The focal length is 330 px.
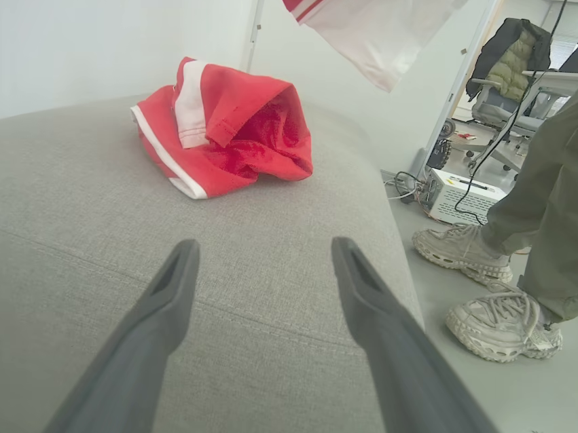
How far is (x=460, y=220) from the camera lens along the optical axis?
50.45 inches

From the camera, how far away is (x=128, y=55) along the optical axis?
30.97 inches

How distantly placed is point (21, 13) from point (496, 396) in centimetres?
106.8

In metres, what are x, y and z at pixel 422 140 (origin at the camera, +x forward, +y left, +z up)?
(1.492, -0.591, 0.336)

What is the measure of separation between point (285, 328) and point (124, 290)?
4.76 inches

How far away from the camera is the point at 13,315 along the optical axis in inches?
8.96

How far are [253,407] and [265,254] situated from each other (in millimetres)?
114

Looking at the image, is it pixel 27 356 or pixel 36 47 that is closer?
pixel 27 356

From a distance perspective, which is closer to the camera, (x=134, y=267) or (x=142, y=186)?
(x=134, y=267)

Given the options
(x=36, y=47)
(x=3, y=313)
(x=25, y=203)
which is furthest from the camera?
(x=36, y=47)

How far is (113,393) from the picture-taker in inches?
2.34

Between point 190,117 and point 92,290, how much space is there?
178mm

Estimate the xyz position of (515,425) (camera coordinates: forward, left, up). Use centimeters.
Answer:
(55.9, -39.2, -36.2)

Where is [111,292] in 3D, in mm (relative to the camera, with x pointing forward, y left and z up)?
(233, 129, -55)

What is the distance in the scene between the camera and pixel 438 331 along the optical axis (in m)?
0.738

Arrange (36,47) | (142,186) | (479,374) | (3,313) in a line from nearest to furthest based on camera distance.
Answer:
1. (3,313)
2. (142,186)
3. (36,47)
4. (479,374)

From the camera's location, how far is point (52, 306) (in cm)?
22.8

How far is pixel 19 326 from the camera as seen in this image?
22.8cm

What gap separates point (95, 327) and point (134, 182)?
0.143 metres

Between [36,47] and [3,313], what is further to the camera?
[36,47]

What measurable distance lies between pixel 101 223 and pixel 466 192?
128.7 centimetres

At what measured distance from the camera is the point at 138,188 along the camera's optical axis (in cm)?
30.7

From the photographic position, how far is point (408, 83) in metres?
1.395
